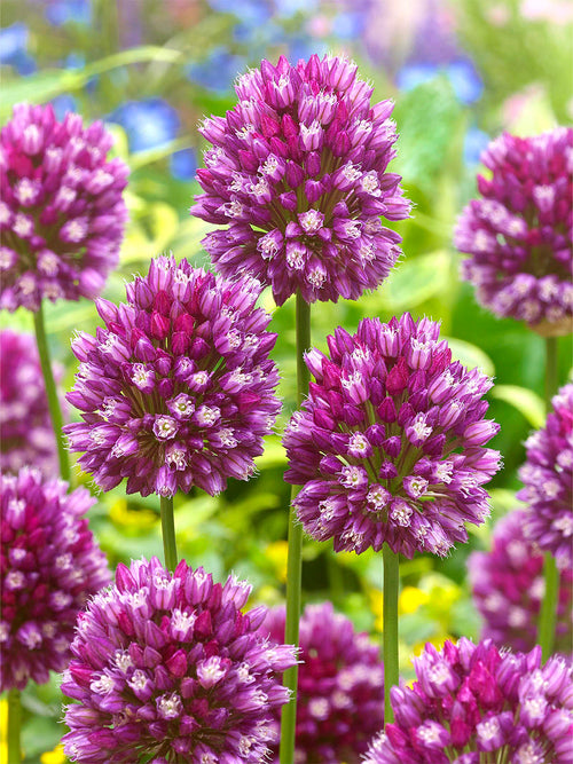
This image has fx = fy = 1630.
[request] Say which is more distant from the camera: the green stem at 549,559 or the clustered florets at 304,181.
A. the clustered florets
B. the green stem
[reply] B
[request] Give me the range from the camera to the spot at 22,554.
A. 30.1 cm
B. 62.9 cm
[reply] A
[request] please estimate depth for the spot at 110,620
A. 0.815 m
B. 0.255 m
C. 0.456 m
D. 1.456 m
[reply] B
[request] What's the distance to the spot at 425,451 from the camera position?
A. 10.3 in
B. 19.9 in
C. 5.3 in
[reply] A
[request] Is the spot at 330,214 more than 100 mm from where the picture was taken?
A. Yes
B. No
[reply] A
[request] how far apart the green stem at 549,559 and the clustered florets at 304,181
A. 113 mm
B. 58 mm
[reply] A
